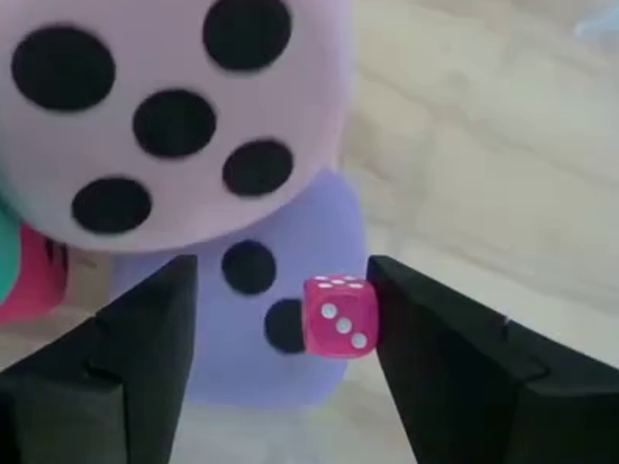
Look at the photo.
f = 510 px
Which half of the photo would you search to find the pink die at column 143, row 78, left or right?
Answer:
left
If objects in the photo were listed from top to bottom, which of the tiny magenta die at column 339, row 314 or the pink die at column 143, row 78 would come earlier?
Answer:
the pink die
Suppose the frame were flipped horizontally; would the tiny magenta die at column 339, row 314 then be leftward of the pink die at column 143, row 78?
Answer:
yes
